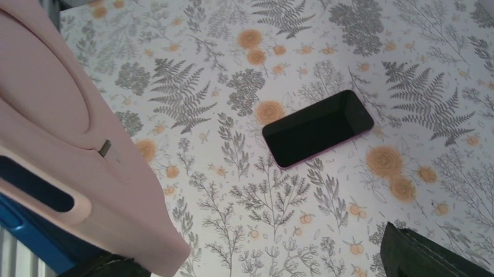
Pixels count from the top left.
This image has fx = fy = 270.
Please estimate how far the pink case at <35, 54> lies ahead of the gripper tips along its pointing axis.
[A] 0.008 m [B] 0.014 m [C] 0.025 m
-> C
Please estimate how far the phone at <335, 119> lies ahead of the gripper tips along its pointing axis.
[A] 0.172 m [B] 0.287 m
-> B
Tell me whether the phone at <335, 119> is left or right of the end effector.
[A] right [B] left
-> A
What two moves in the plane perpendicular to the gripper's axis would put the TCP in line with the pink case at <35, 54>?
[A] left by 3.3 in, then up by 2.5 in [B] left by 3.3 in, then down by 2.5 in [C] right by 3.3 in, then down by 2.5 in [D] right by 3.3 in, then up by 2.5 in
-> A
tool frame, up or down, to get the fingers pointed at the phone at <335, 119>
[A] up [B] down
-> B
